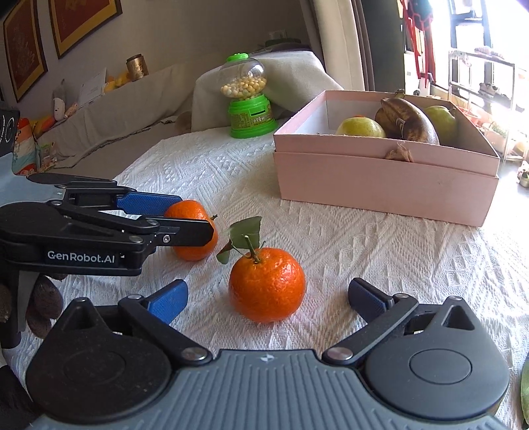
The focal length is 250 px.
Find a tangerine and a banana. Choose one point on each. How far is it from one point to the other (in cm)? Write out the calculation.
Tangerine: at (267, 279), depth: about 12.6 cm
Banana: at (414, 124), depth: about 18.8 cm
Gap across the image: about 18.4 cm
Depth gap = 18.8 - 12.6 = 6.2 cm
Straight-line distance = sqrt(gap across the image^2 + depth gap^2) = sqrt(18.4^2 + 6.2^2) = 19.4 cm
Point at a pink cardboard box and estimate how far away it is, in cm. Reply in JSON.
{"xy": [449, 184], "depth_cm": 15.2}
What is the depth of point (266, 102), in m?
0.389
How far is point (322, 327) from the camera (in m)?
0.133
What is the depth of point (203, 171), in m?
0.328
